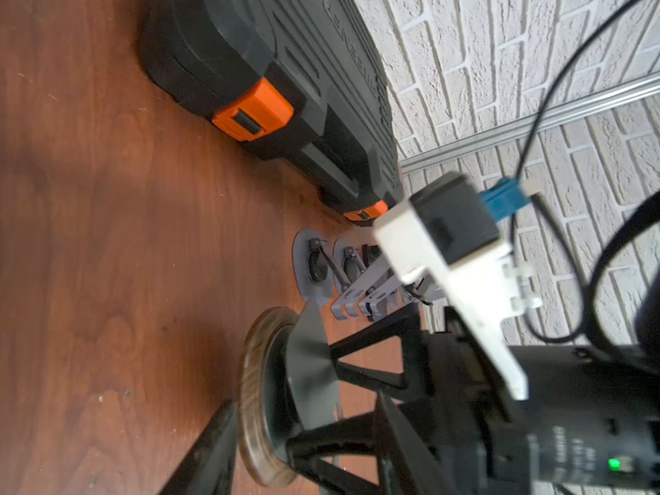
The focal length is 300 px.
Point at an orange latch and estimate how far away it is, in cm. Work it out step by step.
Location: (260, 111)
Edges: (240, 98), (266, 133)
Size in pixels = √((266 - 240)² + (133 - 98)²) = 44 px
Real size ≈ 3.4 cm
Depth = focal length × real size / size in pixels = 300 × 3.4 / 44 = 23.2 cm
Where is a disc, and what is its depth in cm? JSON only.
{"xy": [260, 388], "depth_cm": 15.9}
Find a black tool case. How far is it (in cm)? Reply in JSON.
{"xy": [257, 46], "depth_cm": 18.4}
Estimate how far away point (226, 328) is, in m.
0.22
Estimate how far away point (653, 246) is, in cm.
60.6
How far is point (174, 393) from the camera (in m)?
0.18
